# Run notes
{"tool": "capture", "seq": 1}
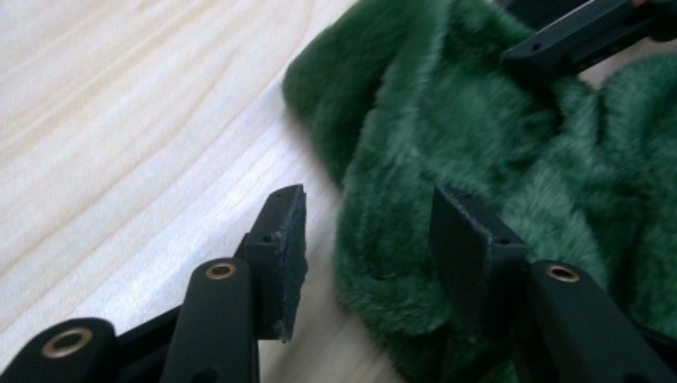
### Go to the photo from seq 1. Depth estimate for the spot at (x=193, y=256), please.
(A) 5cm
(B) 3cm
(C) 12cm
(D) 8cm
C

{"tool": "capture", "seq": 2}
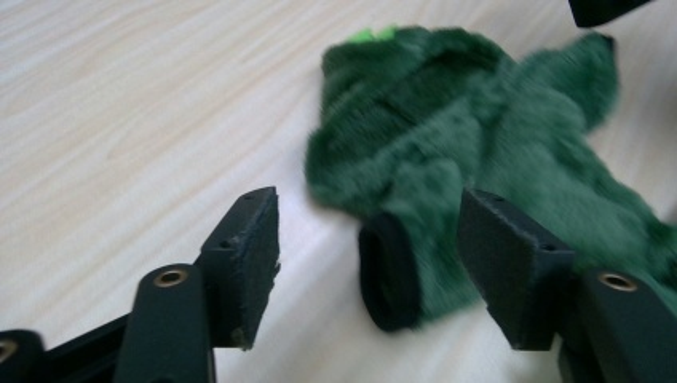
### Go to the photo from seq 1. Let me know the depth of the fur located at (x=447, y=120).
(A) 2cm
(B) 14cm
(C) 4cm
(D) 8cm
B

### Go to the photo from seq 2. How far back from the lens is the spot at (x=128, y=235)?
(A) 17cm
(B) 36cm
A

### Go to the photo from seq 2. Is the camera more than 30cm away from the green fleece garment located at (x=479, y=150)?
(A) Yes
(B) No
B

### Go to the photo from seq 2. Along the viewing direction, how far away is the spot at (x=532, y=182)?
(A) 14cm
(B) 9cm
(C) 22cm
A

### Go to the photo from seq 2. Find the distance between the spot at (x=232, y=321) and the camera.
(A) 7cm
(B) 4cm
A

